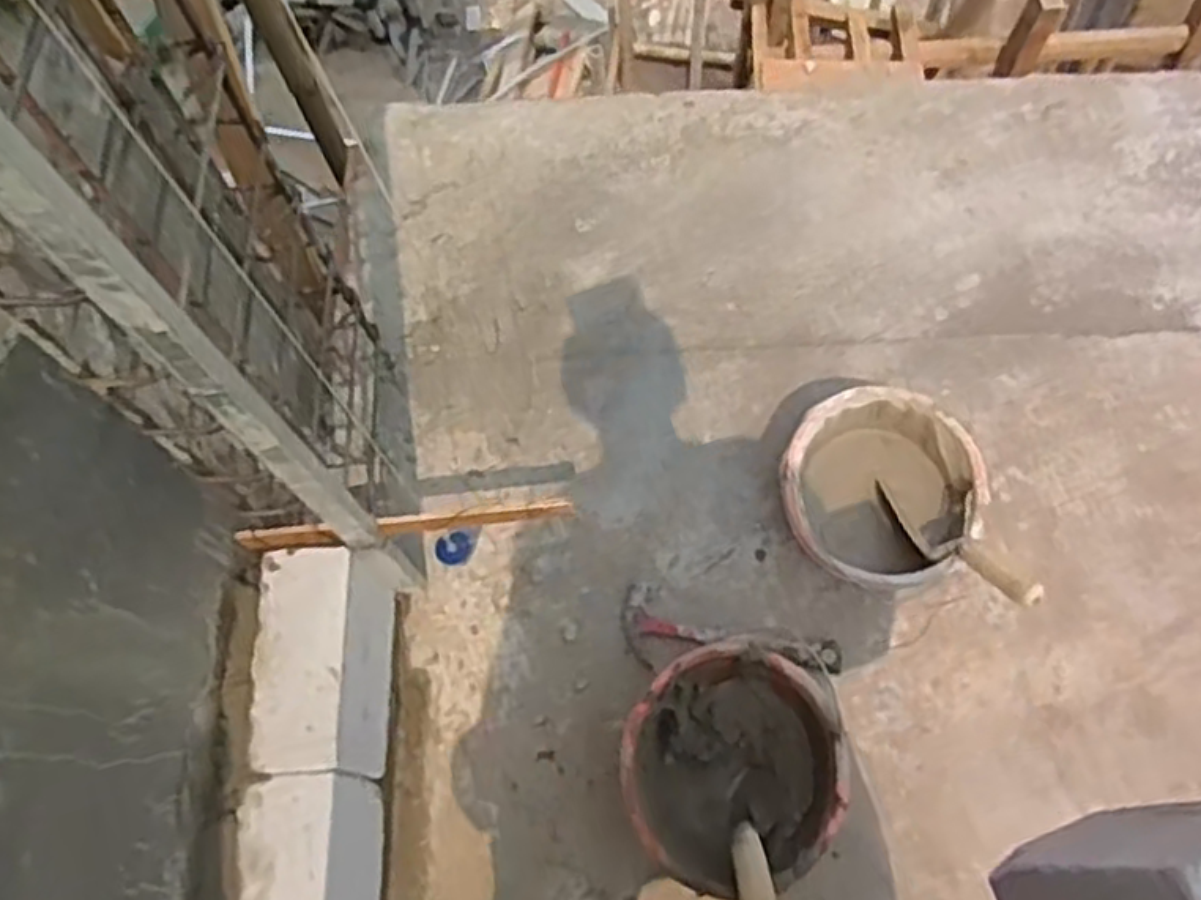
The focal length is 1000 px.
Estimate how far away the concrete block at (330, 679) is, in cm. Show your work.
Endpoints: (326, 550), (314, 774)
Physical size ≈ 26.8 cm
Apparent size = √((326 - 314)² + (774 - 550)²) = 224 px
Distance from the camera = focal length · physical size / apparent size = 1000 · 26.8 / 224 = 119.6 cm
